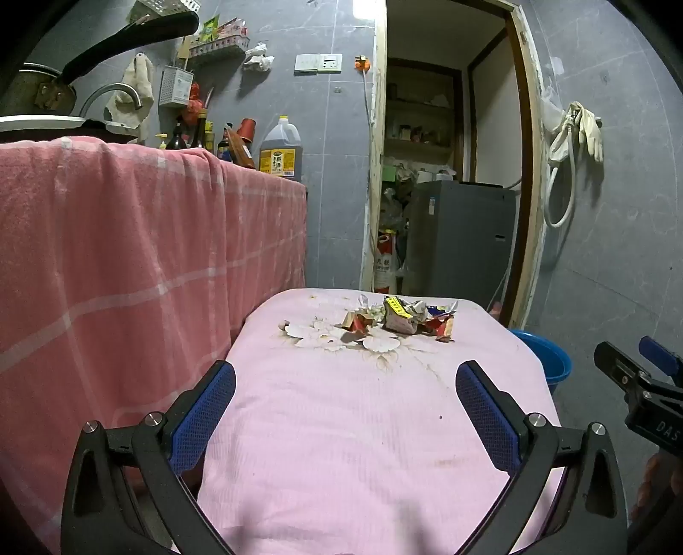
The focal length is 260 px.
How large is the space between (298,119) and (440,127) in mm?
1657

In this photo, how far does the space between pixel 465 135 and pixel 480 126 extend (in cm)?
21.4

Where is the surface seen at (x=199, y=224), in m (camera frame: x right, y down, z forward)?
(-0.154, -0.067, 0.244)

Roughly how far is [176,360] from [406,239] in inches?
71.11

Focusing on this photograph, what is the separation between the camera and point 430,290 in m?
1.345

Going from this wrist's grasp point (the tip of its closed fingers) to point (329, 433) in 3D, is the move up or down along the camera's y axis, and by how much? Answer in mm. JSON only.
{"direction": "down", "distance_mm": 100}

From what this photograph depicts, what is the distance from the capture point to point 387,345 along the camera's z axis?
0.355 m

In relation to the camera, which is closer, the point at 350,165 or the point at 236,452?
the point at 236,452

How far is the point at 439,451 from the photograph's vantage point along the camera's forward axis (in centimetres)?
19.1

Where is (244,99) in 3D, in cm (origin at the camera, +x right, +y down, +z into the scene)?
(-37.2, -71.6, 75.4)

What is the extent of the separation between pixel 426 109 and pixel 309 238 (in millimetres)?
1833

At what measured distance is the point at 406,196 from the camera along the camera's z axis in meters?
1.731

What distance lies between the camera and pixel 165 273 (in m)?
0.196

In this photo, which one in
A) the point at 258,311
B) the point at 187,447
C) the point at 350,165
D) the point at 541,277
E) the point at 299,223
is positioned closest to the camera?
the point at 187,447

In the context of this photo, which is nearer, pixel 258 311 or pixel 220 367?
pixel 220 367

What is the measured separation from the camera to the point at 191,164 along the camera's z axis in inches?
8.13

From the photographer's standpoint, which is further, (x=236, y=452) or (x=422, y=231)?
(x=422, y=231)

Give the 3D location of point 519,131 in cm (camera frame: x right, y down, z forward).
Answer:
(102.8, -91.0, 106.2)

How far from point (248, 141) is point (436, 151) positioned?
1.749 m

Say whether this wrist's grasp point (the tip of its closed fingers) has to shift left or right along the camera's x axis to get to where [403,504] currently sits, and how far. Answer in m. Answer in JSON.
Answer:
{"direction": "right", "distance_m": 0.046}

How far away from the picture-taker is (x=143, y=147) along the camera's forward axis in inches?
5.53

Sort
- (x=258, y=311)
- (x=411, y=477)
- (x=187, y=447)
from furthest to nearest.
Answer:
(x=258, y=311) → (x=411, y=477) → (x=187, y=447)

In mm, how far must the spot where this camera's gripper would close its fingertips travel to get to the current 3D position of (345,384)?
166

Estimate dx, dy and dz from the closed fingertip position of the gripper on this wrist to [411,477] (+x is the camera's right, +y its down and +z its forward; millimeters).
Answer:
(57, 121, 39)

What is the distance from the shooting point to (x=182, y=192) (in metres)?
0.204

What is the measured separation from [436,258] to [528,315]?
1.815 ft

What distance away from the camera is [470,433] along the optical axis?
0.207 meters
